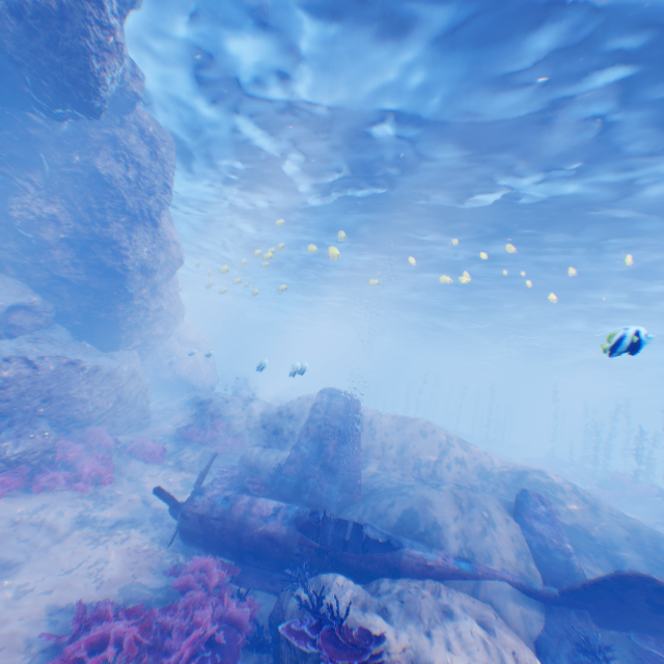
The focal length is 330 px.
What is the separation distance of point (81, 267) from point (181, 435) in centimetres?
805

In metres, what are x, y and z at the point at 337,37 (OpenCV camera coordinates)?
(0.14, -7.45, 8.41)

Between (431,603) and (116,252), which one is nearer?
(431,603)

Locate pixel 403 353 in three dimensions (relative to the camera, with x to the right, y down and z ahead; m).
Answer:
(15.77, 4.72, 73.69)

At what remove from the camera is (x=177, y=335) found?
25.5 meters

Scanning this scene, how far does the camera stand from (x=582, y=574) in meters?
7.21

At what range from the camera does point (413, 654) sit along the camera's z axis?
4.93 metres

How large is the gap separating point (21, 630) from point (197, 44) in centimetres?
1373

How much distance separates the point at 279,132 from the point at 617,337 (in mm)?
12122

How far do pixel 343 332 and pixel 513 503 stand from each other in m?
51.7

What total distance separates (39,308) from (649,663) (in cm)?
1910

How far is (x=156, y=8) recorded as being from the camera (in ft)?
28.3

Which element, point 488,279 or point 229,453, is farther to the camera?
point 488,279

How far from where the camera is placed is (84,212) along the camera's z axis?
12266 mm

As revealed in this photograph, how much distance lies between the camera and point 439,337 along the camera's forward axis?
46.2 meters

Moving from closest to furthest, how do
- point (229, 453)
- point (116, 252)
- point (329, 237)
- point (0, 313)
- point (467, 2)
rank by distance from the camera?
point (467, 2), point (0, 313), point (116, 252), point (229, 453), point (329, 237)

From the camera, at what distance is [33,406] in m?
10.5

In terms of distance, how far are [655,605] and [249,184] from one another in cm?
1887

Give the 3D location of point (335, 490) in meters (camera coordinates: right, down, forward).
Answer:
(0.11, 4.85, 10.19)

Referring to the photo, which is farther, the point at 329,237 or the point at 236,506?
the point at 329,237

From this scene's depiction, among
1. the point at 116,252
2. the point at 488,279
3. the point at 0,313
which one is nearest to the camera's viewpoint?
the point at 0,313

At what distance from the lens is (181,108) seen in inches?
475

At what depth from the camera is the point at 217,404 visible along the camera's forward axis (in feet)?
61.2
